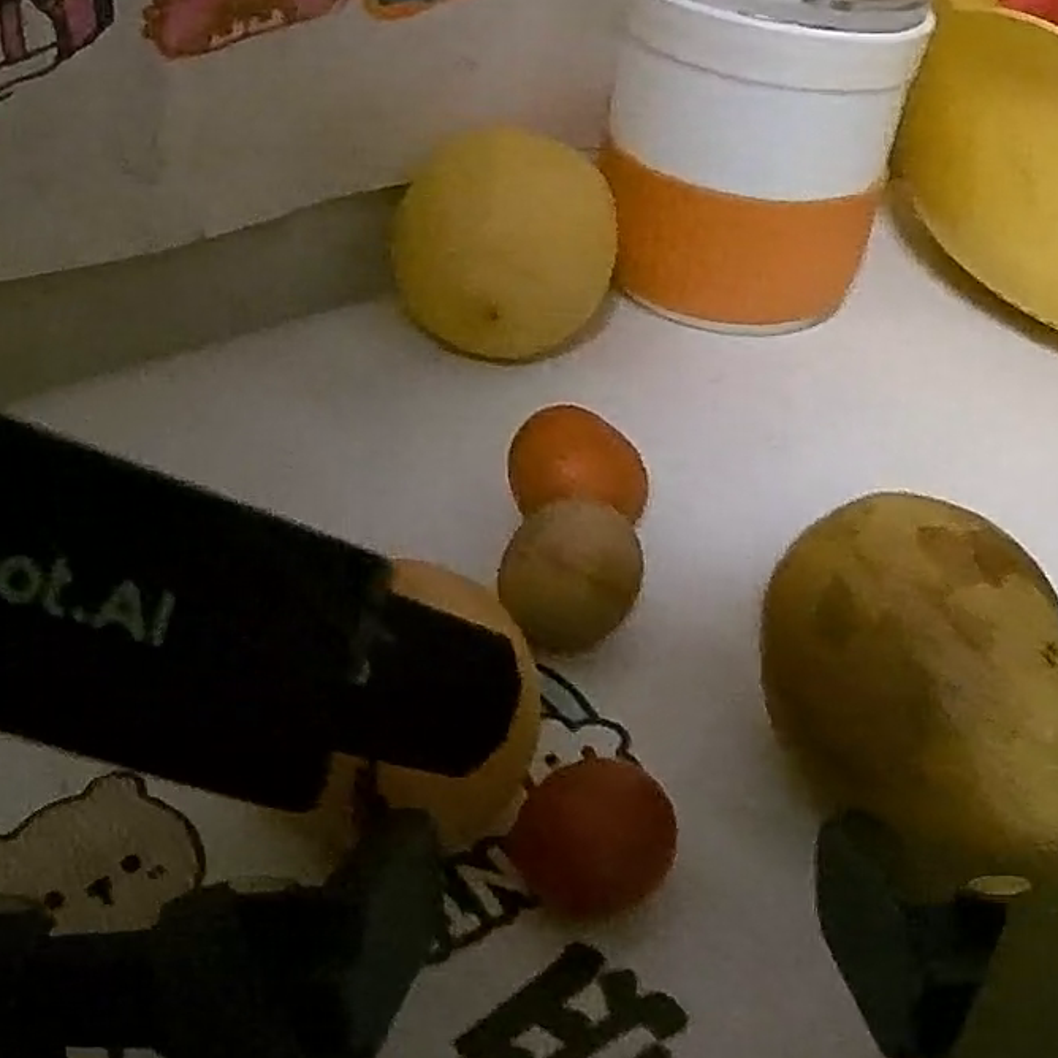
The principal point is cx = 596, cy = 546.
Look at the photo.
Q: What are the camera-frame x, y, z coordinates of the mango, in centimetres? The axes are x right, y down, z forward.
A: 4.6, 2.0, 17.1
